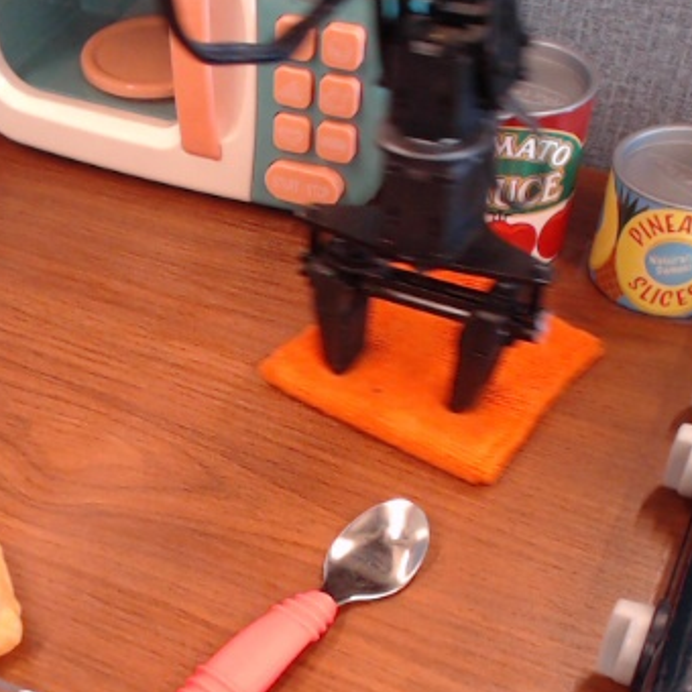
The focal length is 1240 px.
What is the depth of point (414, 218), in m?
0.461
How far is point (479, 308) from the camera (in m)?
0.466
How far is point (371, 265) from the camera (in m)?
0.497
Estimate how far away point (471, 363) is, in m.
0.480
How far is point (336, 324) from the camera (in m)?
0.505
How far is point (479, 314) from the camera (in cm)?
46.6
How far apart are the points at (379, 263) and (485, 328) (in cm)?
5.6
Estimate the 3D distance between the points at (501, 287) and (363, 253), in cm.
6.4
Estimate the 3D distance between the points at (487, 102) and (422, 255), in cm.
6.1
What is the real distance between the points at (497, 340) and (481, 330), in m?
0.007
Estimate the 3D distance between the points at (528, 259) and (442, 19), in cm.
9.2
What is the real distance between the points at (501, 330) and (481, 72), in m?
0.095
